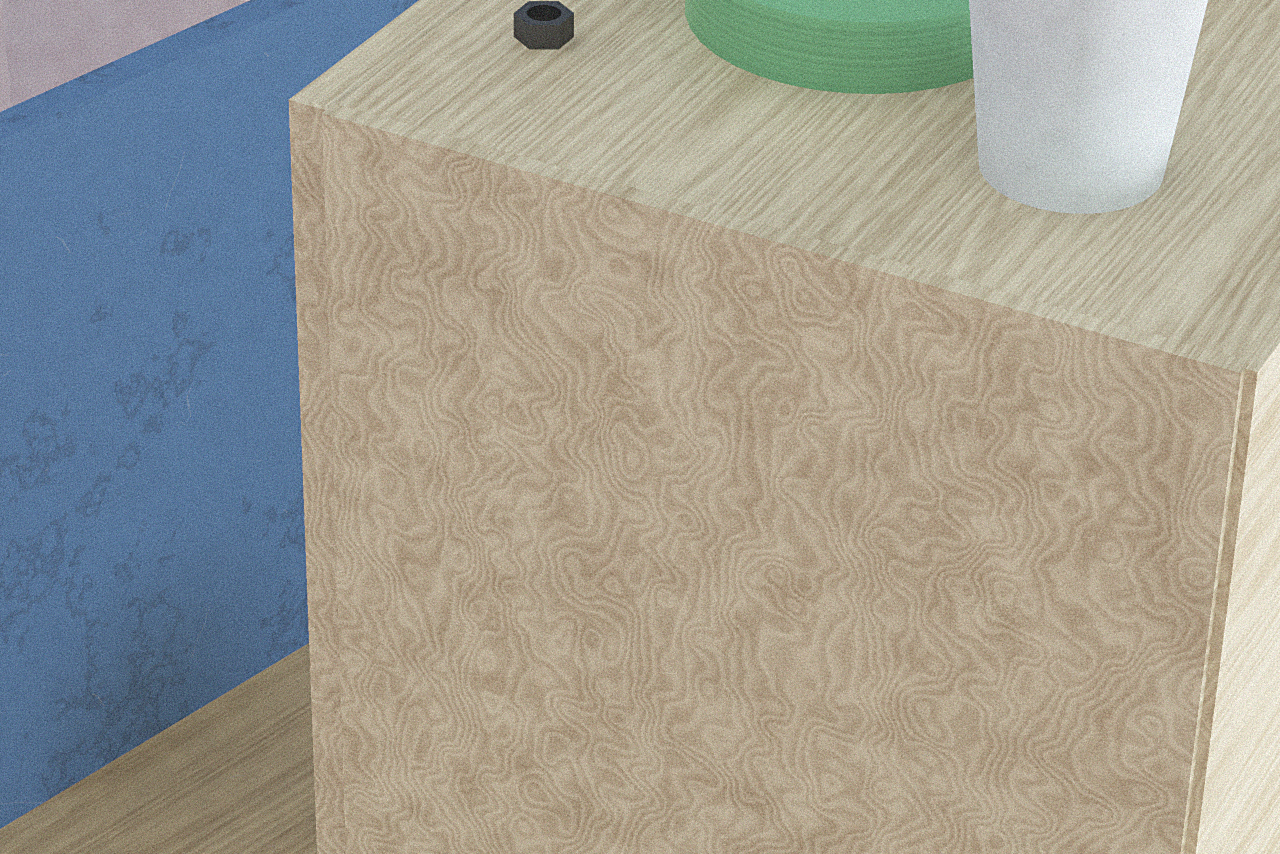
Q1. What is the depth value of the nut at (543, 25), in millimeters?
A1. approx. 1137 mm

Q2. camera to the spot at (1240, 441) distance pls
In millimeters, please.
A2. approx. 1009 mm

Q3. the depth at the spot at (431, 735), in millimeters?
A3. approx. 1211 mm

Q4. How far is the spot at (1220, 591) from where the picture was taken, in millimeters?
A4. approx. 1036 mm

